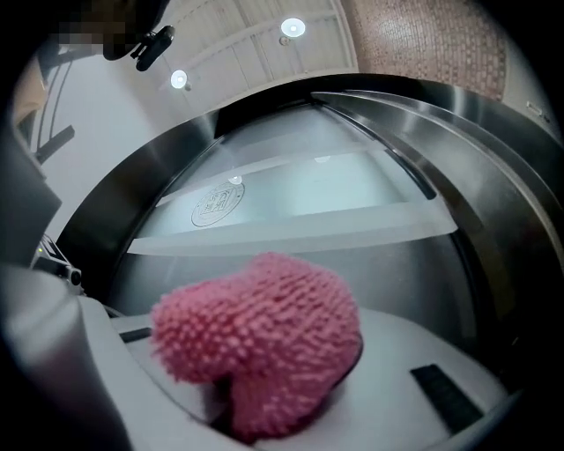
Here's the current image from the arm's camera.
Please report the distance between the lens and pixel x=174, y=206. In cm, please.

31.2

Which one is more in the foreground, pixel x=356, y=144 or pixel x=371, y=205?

pixel x=371, y=205

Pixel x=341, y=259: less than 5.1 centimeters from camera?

no

